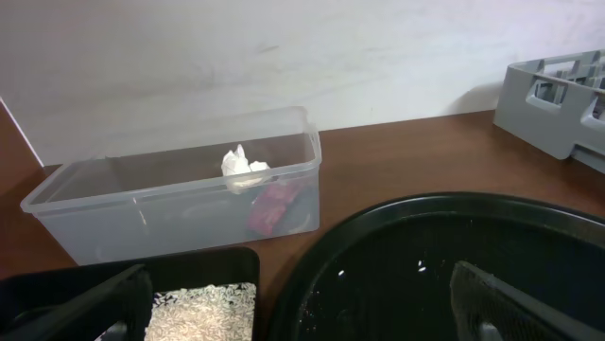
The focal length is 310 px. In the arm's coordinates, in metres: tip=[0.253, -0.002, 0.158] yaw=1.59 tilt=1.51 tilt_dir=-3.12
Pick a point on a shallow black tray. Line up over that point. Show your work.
Shallow black tray: at (362, 294)
Where the gripper would land: below the picture
Offset right in the picture ≈ 0.035 m
Offset up in the picture ≈ 0.123 m
Picture right, in the arm's axes = (cos(yaw), sin(yaw)) = (cos(1.59), sin(1.59)) = (-0.019, 1.000)
Picture up, in the arm's axes = (-sin(yaw), cos(yaw)) = (-1.000, -0.019)
Move = offset right · picture right + offset up · picture up = 0.035 · (-0.019, 1.000) + 0.123 · (-1.000, -0.019) = (-0.124, 0.033) m
New position = tip + move = (0.253, -0.002) + (-0.124, 0.033) = (0.129, 0.031) m
Distance to move = √((-0.124)² + 0.033²) = 0.128 m
Lined up before moving (within 0.02 m)? 0.128 ≥ 0.02, so no
